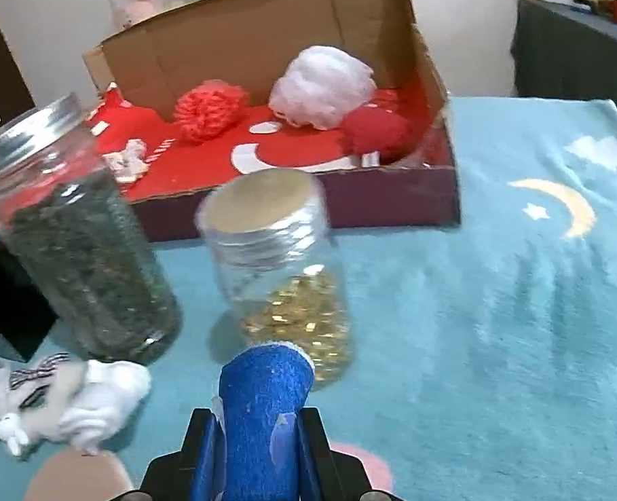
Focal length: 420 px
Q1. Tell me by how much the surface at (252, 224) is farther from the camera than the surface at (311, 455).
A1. 31 millimeters

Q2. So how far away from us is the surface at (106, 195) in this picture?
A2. 155 millimeters

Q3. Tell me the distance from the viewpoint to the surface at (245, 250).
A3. 123 millimeters

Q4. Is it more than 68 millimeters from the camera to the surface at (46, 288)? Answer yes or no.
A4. yes

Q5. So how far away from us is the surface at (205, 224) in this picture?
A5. 127 millimeters

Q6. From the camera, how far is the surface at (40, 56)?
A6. 1336 millimeters

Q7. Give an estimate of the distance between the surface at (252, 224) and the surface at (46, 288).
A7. 102 millimeters

